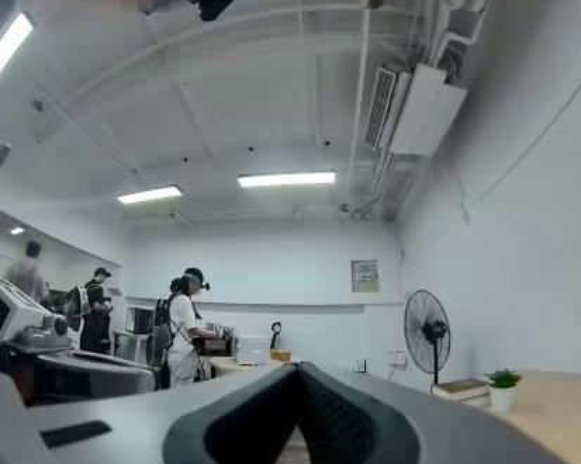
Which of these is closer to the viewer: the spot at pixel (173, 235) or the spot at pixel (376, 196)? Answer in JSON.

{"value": "spot at pixel (376, 196)"}

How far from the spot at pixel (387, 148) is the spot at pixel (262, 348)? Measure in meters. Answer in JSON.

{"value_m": 2.38}

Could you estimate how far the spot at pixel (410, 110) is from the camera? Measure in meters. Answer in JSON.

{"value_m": 1.65}

